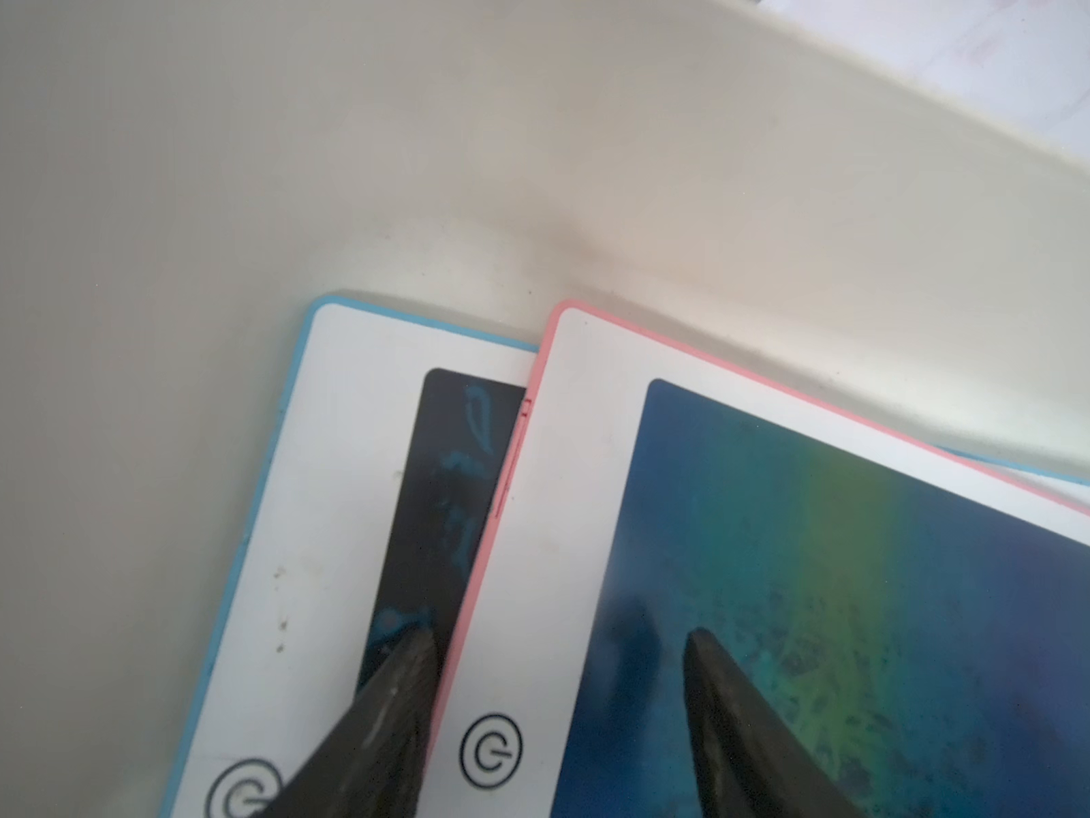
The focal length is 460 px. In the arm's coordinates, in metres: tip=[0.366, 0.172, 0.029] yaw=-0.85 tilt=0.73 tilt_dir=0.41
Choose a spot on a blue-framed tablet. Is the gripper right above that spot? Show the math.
Blue-framed tablet: at (342, 460)
Going straight down, the gripper lands at: (558, 650)
Offset right in the picture ≈ -0.046 m
Offset up in the picture ≈ 0.038 m
Picture right, in the arm's axes = (cos(yaw), sin(yaw)) = (cos(-0.85), sin(-0.85)) = (0.660, -0.751)
Picture up, in the arm's axes = (-sin(yaw), cos(yaw)) = (0.751, 0.660)
Move = offset right · picture right + offset up · picture up = -0.046 · (0.660, -0.751) + 0.038 · (0.751, 0.660) = (-0.002, 0.060) m
New position = tip + move = (0.366, 0.172) + (-0.002, 0.060) = (0.364, 0.232) m
Length of the move = √((-0.002)² + 0.060²) = 0.060 m
Lined up (within 0.02 m)? 0.060 ≥ 0.02, so no
